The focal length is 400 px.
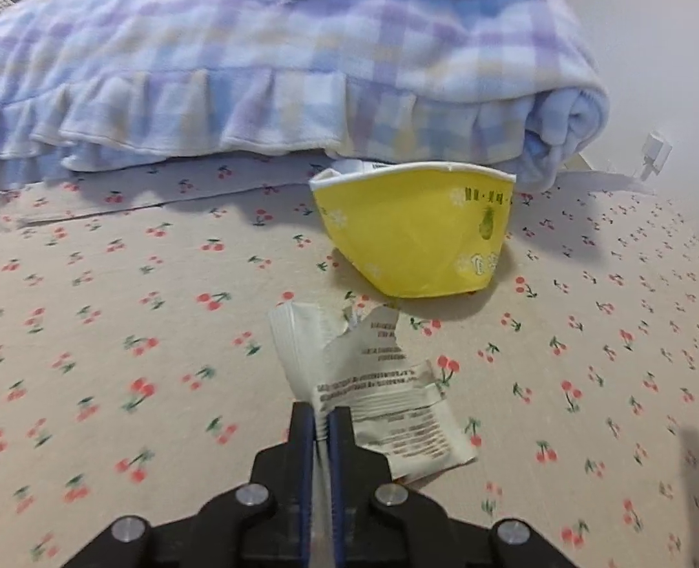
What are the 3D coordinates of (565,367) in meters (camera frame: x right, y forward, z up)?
(0.128, 0.206, -0.046)

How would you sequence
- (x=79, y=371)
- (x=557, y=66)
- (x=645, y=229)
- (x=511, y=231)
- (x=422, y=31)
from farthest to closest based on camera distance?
(x=645, y=229), (x=511, y=231), (x=422, y=31), (x=557, y=66), (x=79, y=371)

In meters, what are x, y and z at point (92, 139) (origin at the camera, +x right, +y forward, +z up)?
(-0.172, 0.219, 0.104)

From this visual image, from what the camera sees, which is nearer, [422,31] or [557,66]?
[557,66]

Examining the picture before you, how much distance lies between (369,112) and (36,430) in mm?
263

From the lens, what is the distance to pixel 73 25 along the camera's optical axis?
0.227 metres

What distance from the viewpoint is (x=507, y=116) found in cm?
24.5

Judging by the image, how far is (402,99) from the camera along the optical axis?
239 millimetres

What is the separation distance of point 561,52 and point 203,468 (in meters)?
0.314

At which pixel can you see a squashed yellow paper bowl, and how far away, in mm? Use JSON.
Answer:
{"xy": [415, 229], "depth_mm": 199}

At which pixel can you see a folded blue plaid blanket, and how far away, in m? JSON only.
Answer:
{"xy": [271, 53], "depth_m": 0.223}

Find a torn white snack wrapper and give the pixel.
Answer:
(375, 389)

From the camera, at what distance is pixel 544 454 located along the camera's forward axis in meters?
0.166

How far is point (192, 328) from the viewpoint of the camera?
0.191 metres

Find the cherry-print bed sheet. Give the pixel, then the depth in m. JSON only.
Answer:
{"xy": [77, 364], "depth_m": 0.164}

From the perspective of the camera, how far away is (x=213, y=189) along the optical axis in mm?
269

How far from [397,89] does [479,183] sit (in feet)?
0.290

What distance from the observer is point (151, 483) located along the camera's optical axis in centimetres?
13.4

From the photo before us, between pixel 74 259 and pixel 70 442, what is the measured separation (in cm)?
12.9

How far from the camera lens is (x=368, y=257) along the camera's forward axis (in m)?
0.209

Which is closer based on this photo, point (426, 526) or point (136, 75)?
point (426, 526)
